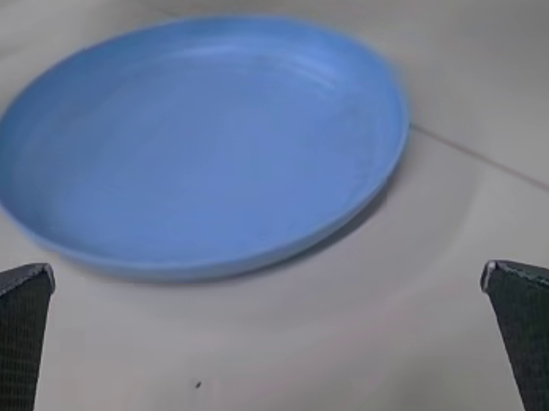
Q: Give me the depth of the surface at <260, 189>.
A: approximately 26.8 centimetres
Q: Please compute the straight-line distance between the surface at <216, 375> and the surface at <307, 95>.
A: approximately 16.7 centimetres
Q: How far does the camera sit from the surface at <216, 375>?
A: approximately 20.3 centimetres
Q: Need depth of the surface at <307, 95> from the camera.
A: approximately 32.3 centimetres
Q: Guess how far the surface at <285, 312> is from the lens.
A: approximately 22.3 centimetres
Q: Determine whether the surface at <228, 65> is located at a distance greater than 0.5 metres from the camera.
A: no
